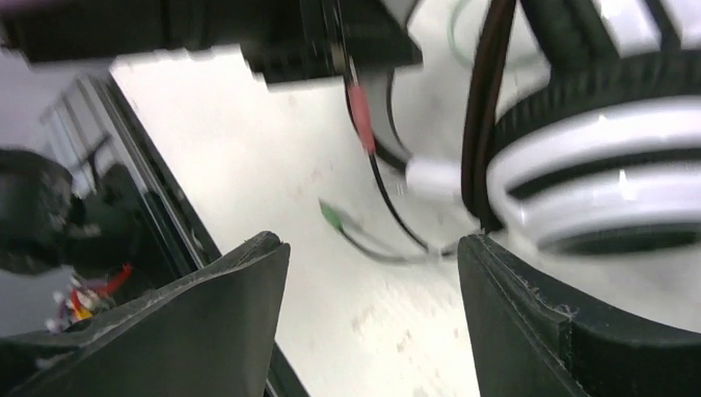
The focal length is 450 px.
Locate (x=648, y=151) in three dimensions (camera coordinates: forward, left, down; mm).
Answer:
(124, -87, -14)

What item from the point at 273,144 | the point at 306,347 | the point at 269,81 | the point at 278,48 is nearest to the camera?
the point at 278,48

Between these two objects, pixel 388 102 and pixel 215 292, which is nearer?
pixel 215 292

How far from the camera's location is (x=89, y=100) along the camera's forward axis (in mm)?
590

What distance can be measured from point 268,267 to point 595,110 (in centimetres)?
10.7

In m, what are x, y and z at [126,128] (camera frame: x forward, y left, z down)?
(0.537, 0.259, -0.082)

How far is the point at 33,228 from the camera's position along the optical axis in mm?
346

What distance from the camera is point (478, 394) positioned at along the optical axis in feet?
0.873

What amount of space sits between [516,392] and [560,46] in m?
0.118

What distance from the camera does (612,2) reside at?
13.7 cm

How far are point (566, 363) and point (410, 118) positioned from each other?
295 mm

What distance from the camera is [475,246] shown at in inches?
4.96

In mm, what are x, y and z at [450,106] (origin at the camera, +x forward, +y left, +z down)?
(332, -75, -69)

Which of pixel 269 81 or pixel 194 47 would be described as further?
pixel 269 81

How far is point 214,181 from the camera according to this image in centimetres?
43.5

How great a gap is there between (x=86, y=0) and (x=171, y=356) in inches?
5.90

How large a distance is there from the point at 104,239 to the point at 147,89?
204 mm

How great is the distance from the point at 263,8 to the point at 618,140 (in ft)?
0.524

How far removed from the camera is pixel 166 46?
196mm

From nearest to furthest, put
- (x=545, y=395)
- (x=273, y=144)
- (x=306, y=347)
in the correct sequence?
(x=545, y=395), (x=306, y=347), (x=273, y=144)

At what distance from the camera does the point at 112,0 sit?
0.559 ft

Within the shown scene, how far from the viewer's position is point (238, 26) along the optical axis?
0.207 metres

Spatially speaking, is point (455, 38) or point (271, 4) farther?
point (455, 38)
